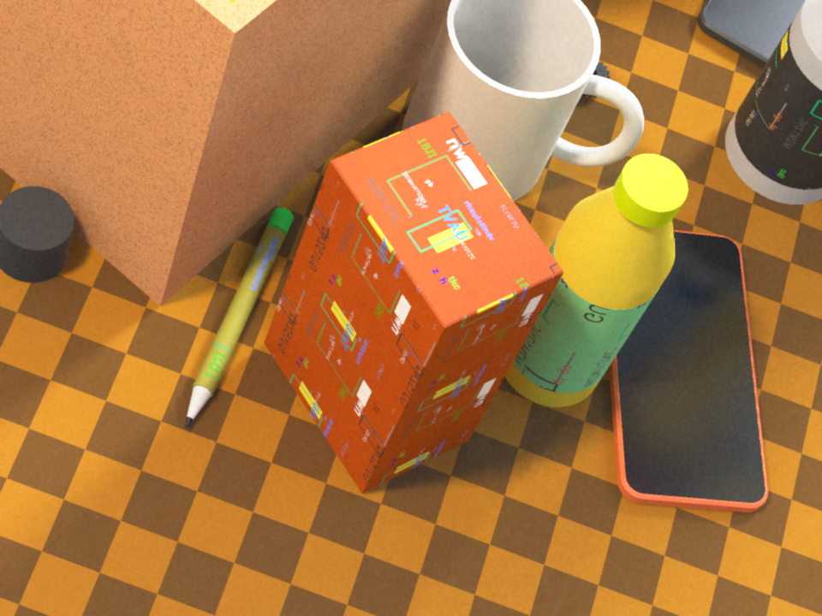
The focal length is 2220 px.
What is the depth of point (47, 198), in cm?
105.0
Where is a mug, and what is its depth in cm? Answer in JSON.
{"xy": [523, 62], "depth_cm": 115.1}
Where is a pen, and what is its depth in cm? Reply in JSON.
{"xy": [239, 310], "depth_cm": 106.6}
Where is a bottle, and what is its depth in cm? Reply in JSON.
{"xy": [601, 281], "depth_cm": 99.5}
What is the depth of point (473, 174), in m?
0.951
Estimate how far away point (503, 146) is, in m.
1.096
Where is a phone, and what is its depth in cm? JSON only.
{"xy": [691, 388], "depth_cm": 110.7}
